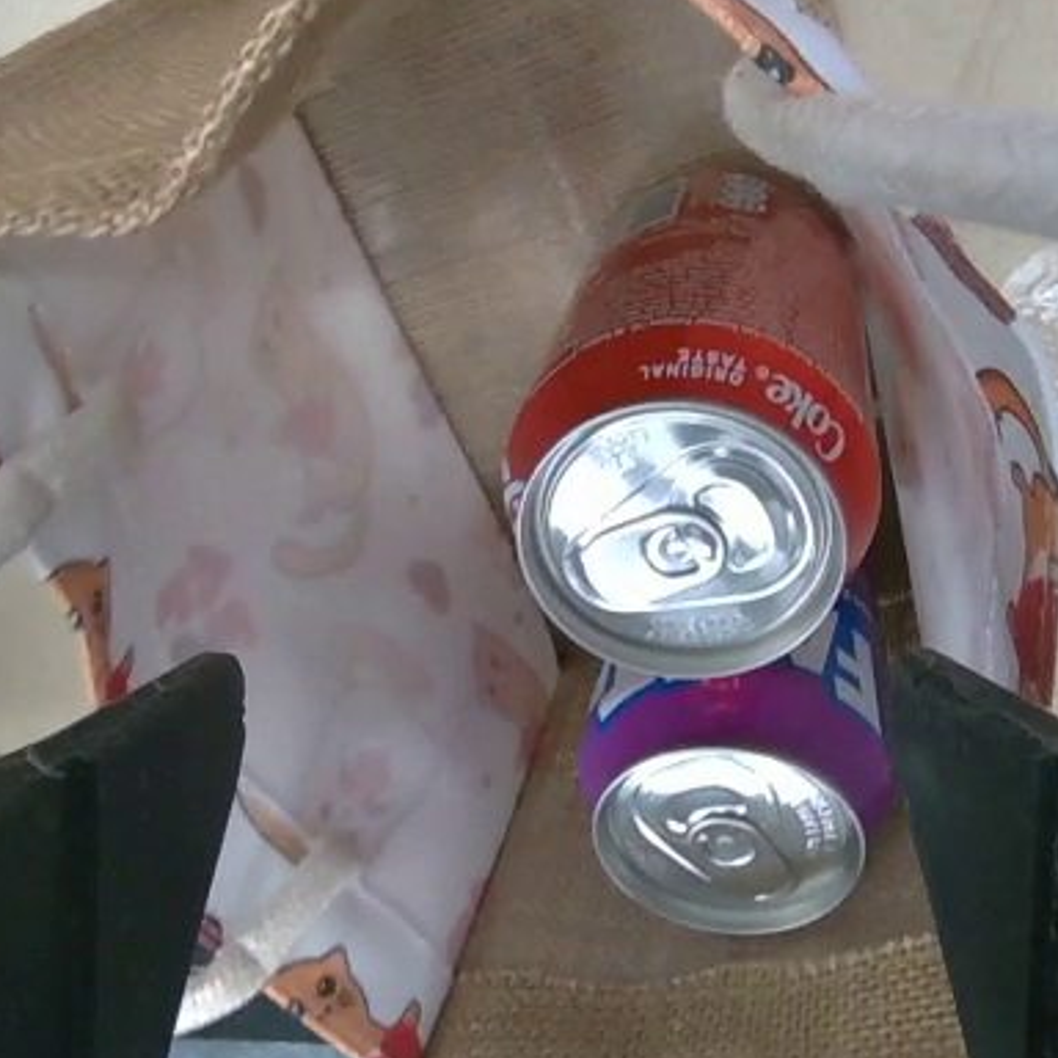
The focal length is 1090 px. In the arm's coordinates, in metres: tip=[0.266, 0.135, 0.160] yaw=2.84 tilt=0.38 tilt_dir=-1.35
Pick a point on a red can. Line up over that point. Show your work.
Red can: at (692, 475)
Where the gripper would land: (610, 543)
Error right in the image ≈ 0.014 m
Error up in the image ≈ 0.014 m
Image right, in the arm's axes = (cos(yaw), sin(yaw)) = (cos(2.84), sin(2.84)) = (-0.955, 0.297)
Image up, in the arm's axes = (-sin(yaw), cos(yaw)) = (-0.297, -0.955)
Move = error right · image right + error up · image up = 0.014 · (-0.955, 0.297) + 0.014 · (-0.297, -0.955) = (-0.018, -0.009) m
New position = tip + move = (0.266, 0.135) + (-0.018, -0.009) = (0.248, 0.126) m
Distance to move = √((-0.018)² + (-0.009)²) = 0.02012 m
Lined up before the move (within 0.02 m)? 0.02012 ≥ 0.02, so no
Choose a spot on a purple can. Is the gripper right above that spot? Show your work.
Purple can: at (734, 789)
Where the gripper would land: (610, 543)
Error right in the image ≈ 0.024 m
Error up in the image ≈ -0.054 m
Image right, in the arm's axes = (cos(yaw), sin(yaw)) = (cos(2.84), sin(2.84)) = (-0.955, 0.297)
Image up, in the arm's axes = (-sin(yaw), cos(yaw)) = (-0.297, -0.955)
Move = error right · image right + error up · image up = 0.024 · (-0.955, 0.297) + (-0.054) · (-0.297, -0.955) = (-0.007, 0.059) m
New position = tip + move = (0.266, 0.135) + (-0.007, 0.059) = (0.259, 0.194) m
Distance to move = √((-0.007)² + 0.059²) = 0.059 m
Lined up (within 0.02 m)? 0.059 ≥ 0.02, so no
